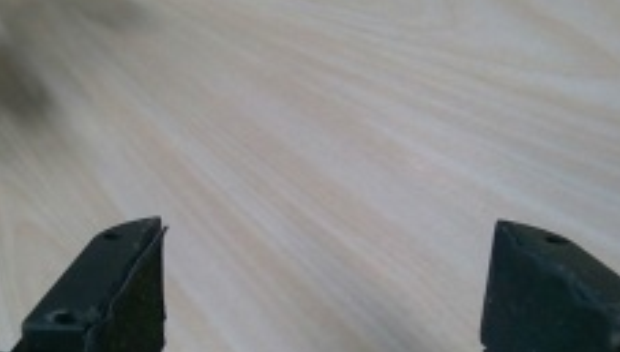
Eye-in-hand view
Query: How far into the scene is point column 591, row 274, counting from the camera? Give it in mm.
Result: Close to 79 mm.
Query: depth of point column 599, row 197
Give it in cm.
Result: Depth: 15.4 cm.
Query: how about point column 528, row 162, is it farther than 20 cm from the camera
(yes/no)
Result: no
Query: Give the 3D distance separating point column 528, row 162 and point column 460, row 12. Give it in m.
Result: Around 0.071 m, point to point.
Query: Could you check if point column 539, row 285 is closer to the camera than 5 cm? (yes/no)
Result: no
